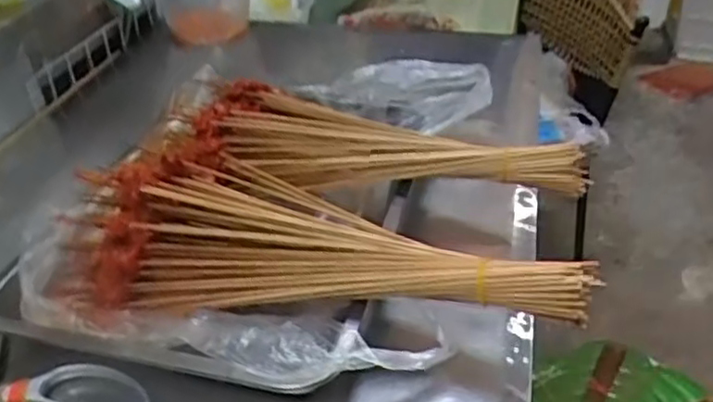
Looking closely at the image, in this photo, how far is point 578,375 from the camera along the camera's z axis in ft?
3.660

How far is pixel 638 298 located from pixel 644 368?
657 millimetres

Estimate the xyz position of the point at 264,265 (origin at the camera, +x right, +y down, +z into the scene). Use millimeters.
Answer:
(-68, 48, 506)

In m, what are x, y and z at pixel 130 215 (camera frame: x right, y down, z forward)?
(-0.172, 0.011, 0.521)

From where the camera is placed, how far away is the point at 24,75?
2.751 ft

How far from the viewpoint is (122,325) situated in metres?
0.494

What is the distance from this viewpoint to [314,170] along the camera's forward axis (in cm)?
62.9

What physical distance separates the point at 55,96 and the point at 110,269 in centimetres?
47.0

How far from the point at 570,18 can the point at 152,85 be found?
1263mm

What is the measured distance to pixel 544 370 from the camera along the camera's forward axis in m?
1.077

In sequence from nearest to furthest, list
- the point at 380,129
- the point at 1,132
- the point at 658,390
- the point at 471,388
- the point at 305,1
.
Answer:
the point at 471,388 < the point at 380,129 < the point at 1,132 < the point at 658,390 < the point at 305,1

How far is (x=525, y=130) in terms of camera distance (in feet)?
2.863

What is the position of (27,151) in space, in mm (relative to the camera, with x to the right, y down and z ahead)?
(-405, -61, 842)

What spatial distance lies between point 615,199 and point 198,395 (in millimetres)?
1754

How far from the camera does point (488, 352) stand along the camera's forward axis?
51.5 centimetres

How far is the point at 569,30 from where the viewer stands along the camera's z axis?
1843 millimetres

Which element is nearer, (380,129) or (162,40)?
(380,129)

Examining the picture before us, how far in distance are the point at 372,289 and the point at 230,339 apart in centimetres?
10.3

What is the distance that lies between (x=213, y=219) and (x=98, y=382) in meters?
0.146

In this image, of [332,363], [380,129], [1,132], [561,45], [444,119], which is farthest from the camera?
[561,45]

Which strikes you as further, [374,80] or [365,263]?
[374,80]

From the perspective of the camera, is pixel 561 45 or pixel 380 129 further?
pixel 561 45

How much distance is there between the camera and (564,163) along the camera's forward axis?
57.2cm
